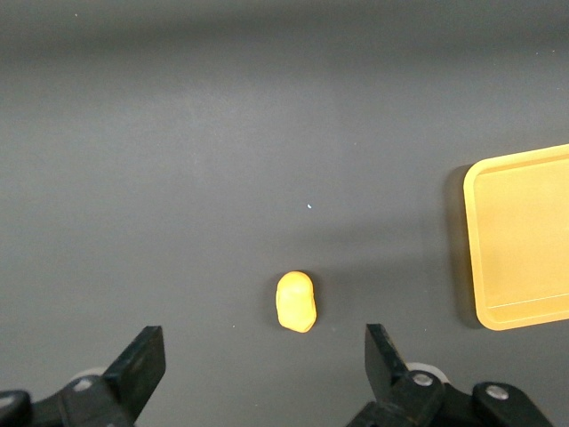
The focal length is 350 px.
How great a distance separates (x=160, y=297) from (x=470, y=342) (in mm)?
501

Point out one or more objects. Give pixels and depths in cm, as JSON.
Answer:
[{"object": "potato", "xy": [294, 302], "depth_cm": 48.9}]

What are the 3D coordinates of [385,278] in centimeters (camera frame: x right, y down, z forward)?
(15.3, 9.6, 53.6)

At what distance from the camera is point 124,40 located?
0.49 metres

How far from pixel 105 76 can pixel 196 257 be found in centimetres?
29.4

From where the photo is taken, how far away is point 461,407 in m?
0.10

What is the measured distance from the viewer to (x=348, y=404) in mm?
565

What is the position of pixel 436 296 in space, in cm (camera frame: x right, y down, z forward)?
(23.6, 12.5, 54.0)

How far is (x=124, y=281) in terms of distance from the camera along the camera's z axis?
0.53 meters

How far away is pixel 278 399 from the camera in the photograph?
0.56 meters

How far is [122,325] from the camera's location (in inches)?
21.42

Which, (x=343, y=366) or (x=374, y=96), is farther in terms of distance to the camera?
(x=343, y=366)

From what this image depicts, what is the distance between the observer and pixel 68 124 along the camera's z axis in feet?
1.65

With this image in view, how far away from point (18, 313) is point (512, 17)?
2.840 feet

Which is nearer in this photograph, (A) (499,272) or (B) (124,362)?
(B) (124,362)

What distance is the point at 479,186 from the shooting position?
514 millimetres

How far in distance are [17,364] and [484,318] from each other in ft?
2.43

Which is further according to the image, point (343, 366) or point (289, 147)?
point (343, 366)
